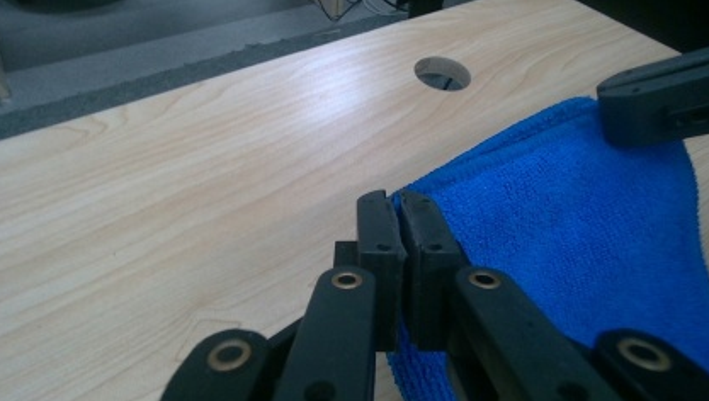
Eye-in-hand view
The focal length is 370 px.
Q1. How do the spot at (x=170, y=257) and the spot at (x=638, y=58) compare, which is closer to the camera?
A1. The spot at (x=170, y=257), I think.

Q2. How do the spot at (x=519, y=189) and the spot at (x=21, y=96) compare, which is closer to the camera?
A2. The spot at (x=519, y=189), I think.

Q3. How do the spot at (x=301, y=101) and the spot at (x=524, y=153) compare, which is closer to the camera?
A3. The spot at (x=524, y=153), I think.

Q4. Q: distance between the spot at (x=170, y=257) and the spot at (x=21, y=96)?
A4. Just about 51.3 in.

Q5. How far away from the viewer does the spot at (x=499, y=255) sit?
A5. I'd estimate 4.6 in.

